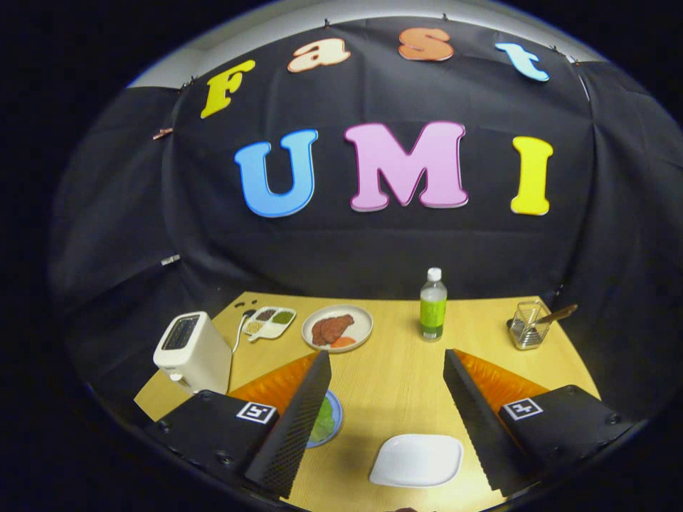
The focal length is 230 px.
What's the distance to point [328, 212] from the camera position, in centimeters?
73.8

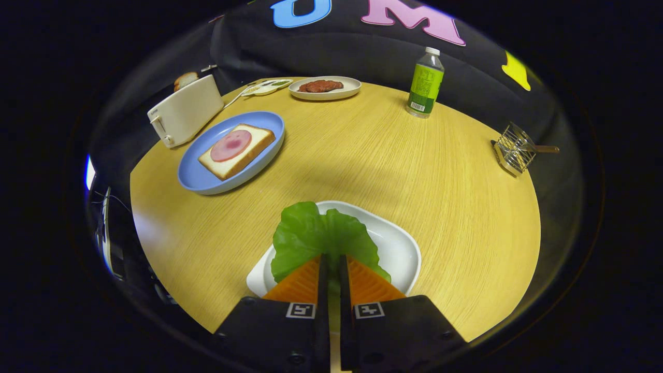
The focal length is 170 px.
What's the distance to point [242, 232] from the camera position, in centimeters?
18.4

